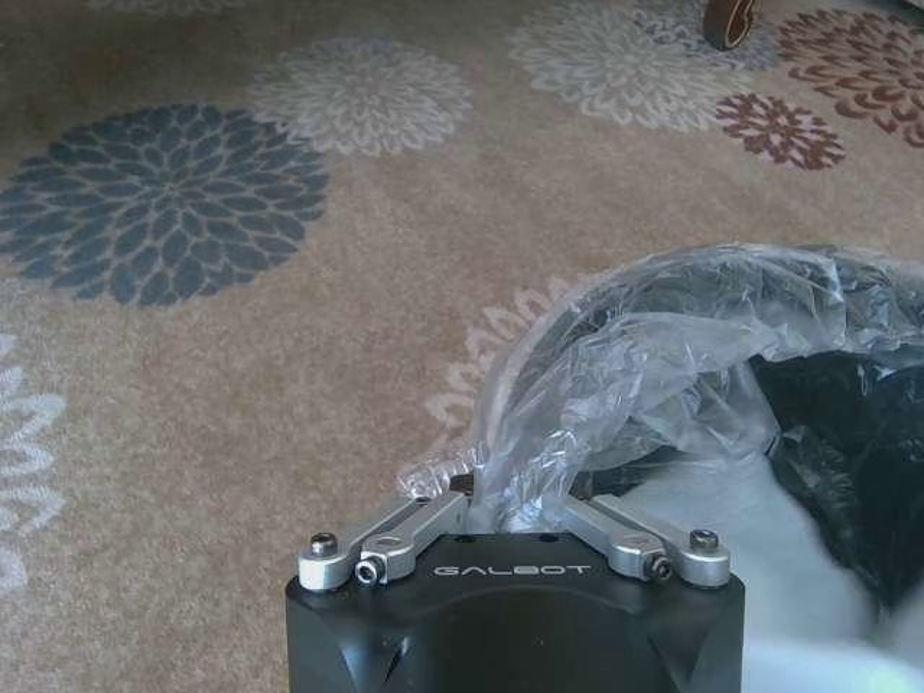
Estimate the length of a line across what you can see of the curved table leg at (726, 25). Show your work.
Physical span ≈ 9.2 cm
Opposite edges: (703, 25), (751, 25)
Span in the image = 751 - 703 = 48 px
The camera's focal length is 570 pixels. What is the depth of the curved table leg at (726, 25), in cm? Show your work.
Distance from the camera = focal length · physical span / span in the image = 570 · 9.2 / 48 = 109.2 cm
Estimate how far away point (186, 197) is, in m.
0.693
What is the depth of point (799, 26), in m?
1.202
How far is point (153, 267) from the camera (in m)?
0.623
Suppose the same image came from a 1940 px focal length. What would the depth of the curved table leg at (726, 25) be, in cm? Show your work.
Distance from the camera = focal length · physical span / span in the image = 1940 · 9.2 / 48 = 371.8 cm
